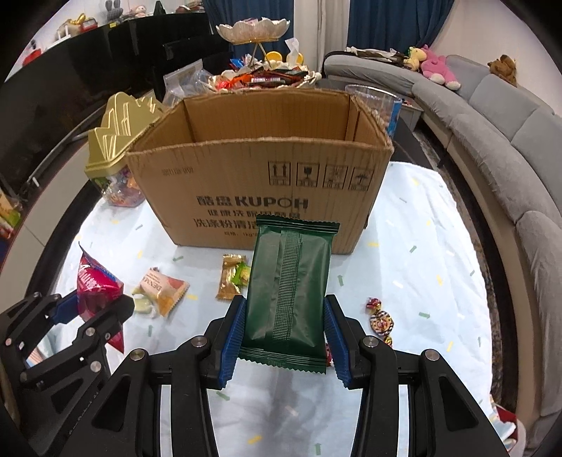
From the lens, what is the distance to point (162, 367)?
0.209 ft

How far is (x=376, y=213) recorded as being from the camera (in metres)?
0.297

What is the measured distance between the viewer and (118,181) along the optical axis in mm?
274

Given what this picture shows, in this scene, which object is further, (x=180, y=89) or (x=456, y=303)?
(x=180, y=89)

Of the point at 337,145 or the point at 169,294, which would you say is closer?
the point at 337,145

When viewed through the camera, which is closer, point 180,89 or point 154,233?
point 154,233

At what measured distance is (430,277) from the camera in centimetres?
23.4

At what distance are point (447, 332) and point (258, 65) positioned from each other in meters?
1.017

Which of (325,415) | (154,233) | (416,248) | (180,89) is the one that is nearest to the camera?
(325,415)

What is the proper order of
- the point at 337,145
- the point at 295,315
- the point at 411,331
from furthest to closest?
the point at 411,331 → the point at 337,145 → the point at 295,315

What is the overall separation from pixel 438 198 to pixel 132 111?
0.563 m

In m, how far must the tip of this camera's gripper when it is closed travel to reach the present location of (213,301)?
0.131

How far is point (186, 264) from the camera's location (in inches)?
10.01

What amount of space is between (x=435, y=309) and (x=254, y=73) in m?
0.643

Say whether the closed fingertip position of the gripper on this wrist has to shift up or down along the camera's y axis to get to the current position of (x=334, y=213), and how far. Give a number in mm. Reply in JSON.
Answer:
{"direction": "up", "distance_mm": 63}

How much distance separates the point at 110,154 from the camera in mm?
240

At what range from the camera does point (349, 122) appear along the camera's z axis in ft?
0.797

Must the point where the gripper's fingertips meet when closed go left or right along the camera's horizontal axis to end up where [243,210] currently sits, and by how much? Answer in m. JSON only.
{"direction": "left", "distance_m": 0.039}

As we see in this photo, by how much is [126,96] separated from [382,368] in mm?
474

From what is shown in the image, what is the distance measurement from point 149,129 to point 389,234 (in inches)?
12.74

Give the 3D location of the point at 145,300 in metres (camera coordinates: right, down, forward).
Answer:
(-0.168, 0.070, 0.218)

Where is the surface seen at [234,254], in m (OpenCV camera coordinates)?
(-0.061, 0.015, 0.261)

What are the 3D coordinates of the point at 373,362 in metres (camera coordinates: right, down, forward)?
(0.033, 0.044, 0.065)

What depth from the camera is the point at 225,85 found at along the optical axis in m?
0.381

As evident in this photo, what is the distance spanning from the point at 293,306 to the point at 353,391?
5.55 inches

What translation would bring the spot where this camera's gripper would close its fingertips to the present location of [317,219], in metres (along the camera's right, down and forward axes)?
(0.031, -0.057, 0.074)

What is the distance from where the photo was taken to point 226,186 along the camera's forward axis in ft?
0.572
